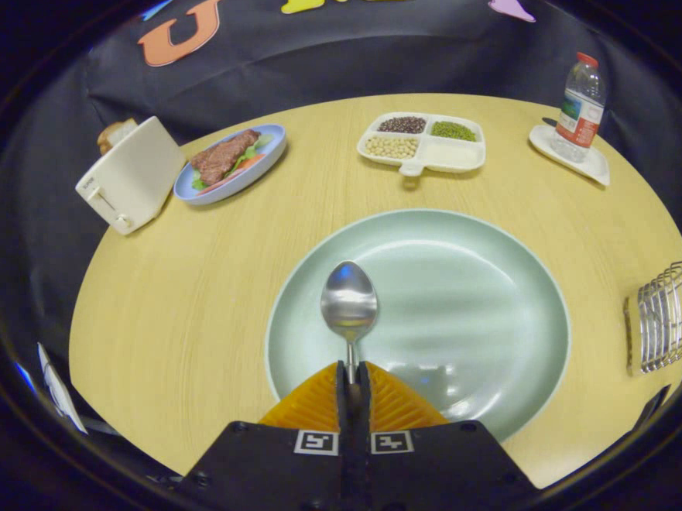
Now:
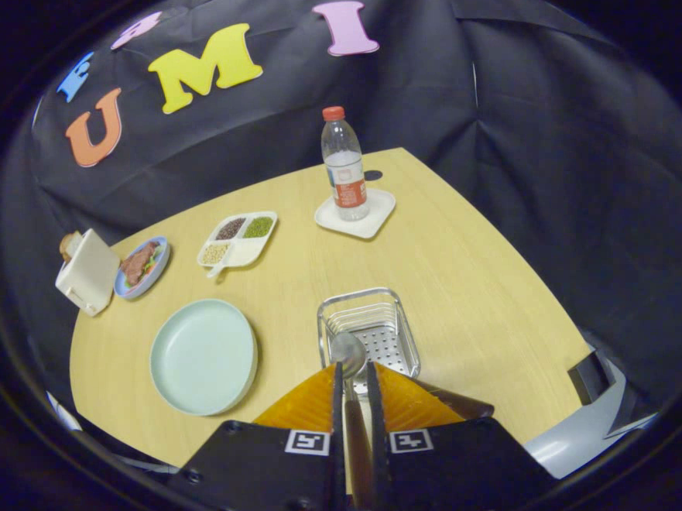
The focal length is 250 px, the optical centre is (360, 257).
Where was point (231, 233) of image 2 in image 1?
[408, 129]
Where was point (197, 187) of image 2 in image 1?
[311, 91]
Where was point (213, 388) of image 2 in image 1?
[454, 395]
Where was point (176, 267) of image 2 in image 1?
[301, 162]
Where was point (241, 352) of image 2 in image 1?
[517, 315]
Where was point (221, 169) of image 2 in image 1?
[349, 75]
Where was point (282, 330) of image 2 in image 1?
[563, 280]
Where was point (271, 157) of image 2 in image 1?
[414, 76]
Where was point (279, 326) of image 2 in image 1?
[555, 272]
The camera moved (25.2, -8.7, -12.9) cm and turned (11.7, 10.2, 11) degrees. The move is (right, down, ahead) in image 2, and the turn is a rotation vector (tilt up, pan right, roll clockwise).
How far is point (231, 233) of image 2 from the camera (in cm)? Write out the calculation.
Match in image 1: (408, 129)
Lens distortion: too large to triangulate
Estimated depth ≈ 48.0 cm
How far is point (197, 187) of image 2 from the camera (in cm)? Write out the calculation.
Match in image 1: (311, 91)
Lens distortion: too large to triangulate
Estimated depth ≈ 71.3 cm
